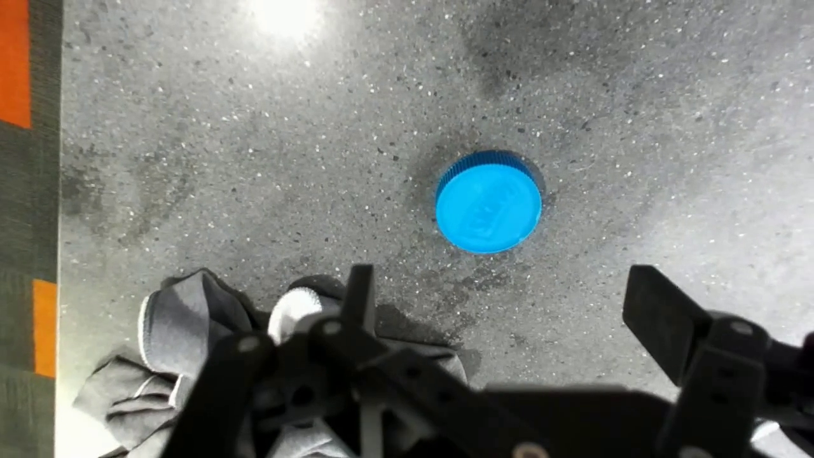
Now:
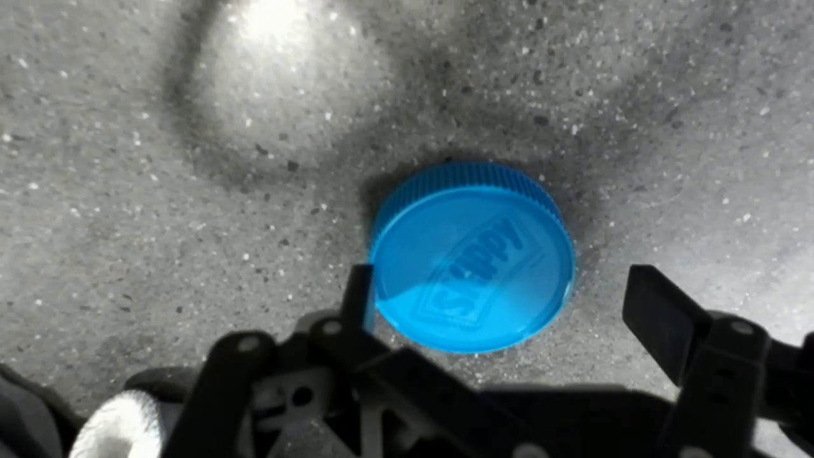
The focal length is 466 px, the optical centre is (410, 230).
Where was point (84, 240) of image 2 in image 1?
[280, 202]
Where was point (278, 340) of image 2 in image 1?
[380, 254]
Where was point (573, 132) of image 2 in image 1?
[537, 135]
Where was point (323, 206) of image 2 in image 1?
[410, 178]
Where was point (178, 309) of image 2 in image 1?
[326, 239]
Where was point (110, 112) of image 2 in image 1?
[305, 136]
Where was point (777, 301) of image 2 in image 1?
[653, 218]
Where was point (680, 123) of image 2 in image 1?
[589, 129]
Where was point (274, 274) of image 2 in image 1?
[381, 216]
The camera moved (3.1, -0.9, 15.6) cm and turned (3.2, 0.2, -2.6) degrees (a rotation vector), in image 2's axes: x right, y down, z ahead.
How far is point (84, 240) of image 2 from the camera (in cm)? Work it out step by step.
Match in image 1: (280, 202)
Lens distortion: small
With the camera's turn undone = (280, 202) rotated by (-3.2, -0.2, 2.6) degrees = (279, 222)
Shift in x = 279 − 84 = 195 px
Pixels from centre = 279 − 410 = -131 px
Depth = (focal length × move right − pixels from centre × move ahead) ÷ shift = (466 × 3.1 − (-131) × 15.6) ÷ 195 = (1444.6 − (-2043.6)) ÷ 195 = 3488.2 ÷ 195 = 17.9 cm
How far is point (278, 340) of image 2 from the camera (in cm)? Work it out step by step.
Match in image 1: (380, 254)
Lens distortion: small
With the camera's turn undone = (380, 254) rotated by (-3.2, -0.2, 2.6) degrees = (377, 279)
Shift in x = 377 − 278 = 99 px
Pixels from centre = 377 − 410 = -33 px
Depth = (focal length × move right − pixels from centre × move ahead) ÷ shift = (466 × 3.1 − (-33) × 15.6) ÷ 99 = (1444.6 − (-514.8)) ÷ 99 = 1959.4 ÷ 99 = 19.8 cm
